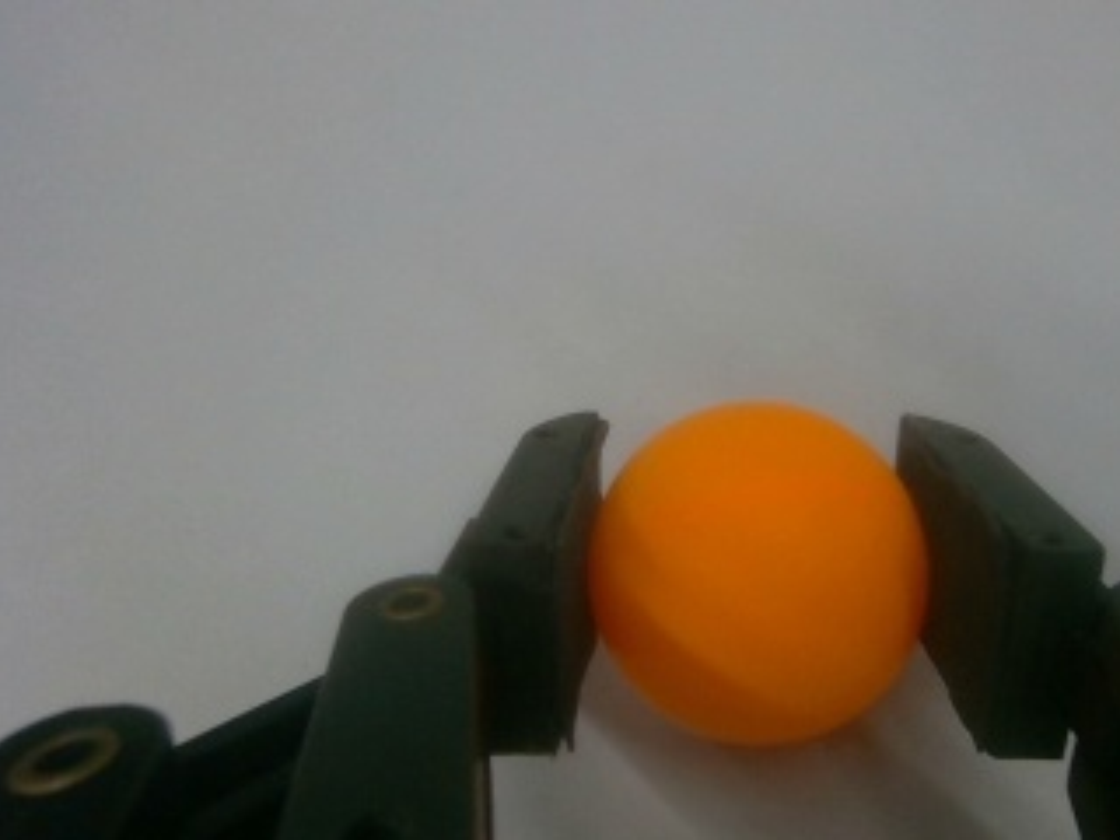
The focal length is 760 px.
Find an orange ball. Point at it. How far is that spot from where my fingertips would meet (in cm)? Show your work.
Where the fingertips would meet: pixel (737, 464), depth ≈ 11.2 cm
Orange ball: pixel (757, 547), depth ≈ 7.3 cm
Ahead = object depth − fingertip depth = 7.3 − 11.2 = -3.9 cm
Right of the fingertips ≈ -0.1 cm
Down from the fingertips ≈ 0.6 cm
Total distance = √(ahead² + right² + down²) = √((-3.9)² + (-0.1)² + 0.6²) = 3.9 cm
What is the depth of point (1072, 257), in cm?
15.0
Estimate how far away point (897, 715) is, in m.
0.11
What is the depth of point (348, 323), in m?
0.14
